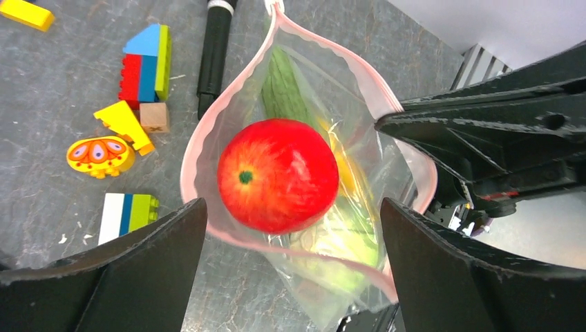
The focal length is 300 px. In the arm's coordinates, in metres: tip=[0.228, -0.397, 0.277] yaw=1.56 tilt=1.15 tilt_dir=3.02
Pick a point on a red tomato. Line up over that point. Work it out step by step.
Red tomato: at (276, 175)
Going straight down, the gripper lands at: (285, 209)
Gap right in the picture ≈ -0.006 m
Gap up in the picture ≈ 0.018 m
Picture right, in the arm's axes = (cos(yaw), sin(yaw)) = (cos(1.56), sin(1.56)) = (0.011, 1.000)
Picture up, in the arm's axes = (-sin(yaw), cos(yaw)) = (-1.000, 0.011)
Move = gap right · picture right + gap up · picture up = -0.006 · (0.011, 1.000) + 0.018 · (-1.000, 0.011) = (-0.018, -0.006) m
New position = tip + move = (0.228, -0.397) + (-0.018, -0.006) = (0.210, -0.403) m
Distance to move = √((-0.018)² + (-0.006)²) = 0.019 m
Lined up before the move (within 0.02 m)? 0.019 < 0.02, so yes
